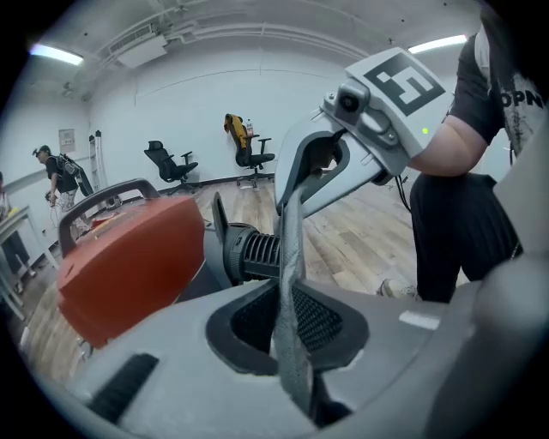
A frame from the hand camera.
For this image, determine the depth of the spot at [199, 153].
That's 84.3 inches.
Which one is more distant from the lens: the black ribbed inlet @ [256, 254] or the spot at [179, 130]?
The spot at [179, 130] sits farther back.
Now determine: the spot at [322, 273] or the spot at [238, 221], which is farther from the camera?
The spot at [238, 221], it's more distant.
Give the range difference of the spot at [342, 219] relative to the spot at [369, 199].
Close to -13.7 inches.
